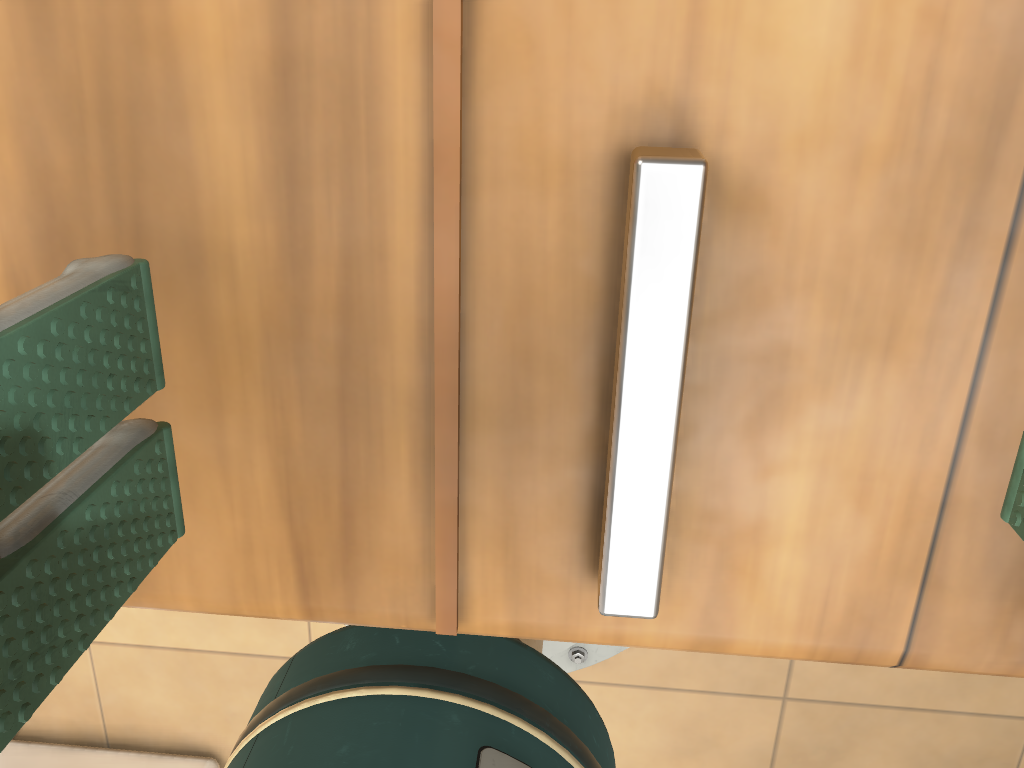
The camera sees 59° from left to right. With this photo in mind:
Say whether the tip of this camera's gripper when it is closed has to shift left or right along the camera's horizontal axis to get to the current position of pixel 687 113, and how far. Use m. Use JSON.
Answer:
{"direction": "right", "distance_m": 0.026}

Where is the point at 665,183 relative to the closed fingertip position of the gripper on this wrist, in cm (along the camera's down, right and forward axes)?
(-5.2, 2.0, 1.6)

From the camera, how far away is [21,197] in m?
0.222

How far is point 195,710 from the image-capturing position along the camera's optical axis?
1.328m

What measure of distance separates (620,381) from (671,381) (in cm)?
1.2

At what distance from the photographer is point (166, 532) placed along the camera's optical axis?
0.184 meters

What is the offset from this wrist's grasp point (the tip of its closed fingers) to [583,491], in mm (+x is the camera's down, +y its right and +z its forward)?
(20, 6, 66)

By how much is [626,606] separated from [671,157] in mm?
115

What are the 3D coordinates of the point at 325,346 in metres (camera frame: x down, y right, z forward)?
(-0.010, -0.048, 0.230)

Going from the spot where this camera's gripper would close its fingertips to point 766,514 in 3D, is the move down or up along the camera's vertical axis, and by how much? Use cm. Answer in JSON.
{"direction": "down", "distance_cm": 2.6}

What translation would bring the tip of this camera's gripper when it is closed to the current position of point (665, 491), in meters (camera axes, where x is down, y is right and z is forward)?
(0.018, 0.025, 0.045)

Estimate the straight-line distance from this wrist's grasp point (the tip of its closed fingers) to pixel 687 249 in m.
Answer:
0.051

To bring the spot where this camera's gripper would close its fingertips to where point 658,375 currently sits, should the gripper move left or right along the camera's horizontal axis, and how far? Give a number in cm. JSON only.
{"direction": "right", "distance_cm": 2.1}

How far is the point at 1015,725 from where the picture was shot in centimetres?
121.4

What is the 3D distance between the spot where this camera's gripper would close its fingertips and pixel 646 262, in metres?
0.046

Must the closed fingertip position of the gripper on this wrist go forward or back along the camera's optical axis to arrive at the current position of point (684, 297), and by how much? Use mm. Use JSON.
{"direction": "forward", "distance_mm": 26}

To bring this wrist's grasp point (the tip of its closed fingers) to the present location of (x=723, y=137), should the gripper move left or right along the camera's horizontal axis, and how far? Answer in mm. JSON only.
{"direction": "right", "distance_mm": 35}

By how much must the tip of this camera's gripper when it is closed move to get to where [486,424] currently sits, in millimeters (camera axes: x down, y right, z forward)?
(2, -20, 60)

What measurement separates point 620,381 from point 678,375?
0.013 meters

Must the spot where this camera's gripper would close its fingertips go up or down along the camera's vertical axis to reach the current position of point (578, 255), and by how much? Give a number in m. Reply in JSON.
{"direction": "up", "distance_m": 0.040}
